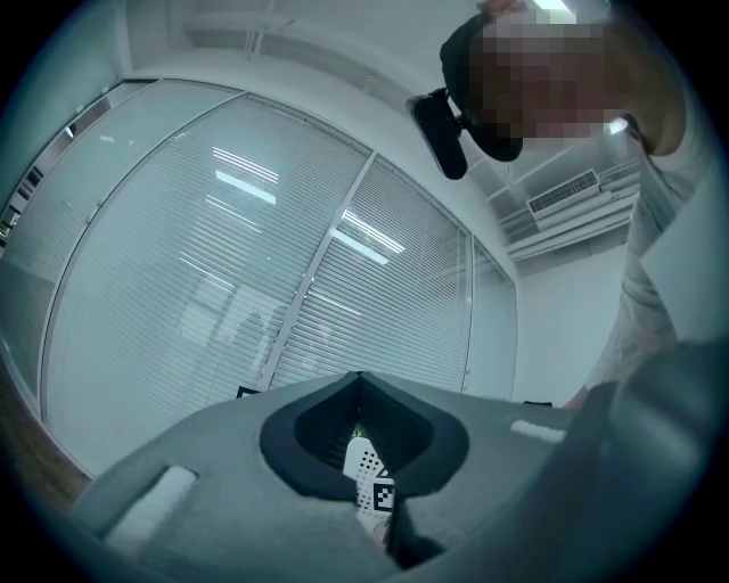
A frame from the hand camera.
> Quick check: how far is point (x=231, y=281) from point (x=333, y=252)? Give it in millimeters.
418 millimetres
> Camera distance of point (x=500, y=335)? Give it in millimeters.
1350 millimetres
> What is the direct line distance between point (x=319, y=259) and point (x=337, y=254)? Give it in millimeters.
90 millimetres
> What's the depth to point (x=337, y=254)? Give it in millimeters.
742 millimetres
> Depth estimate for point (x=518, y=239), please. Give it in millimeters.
2019 millimetres
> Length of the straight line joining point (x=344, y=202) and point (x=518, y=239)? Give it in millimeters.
2720 millimetres
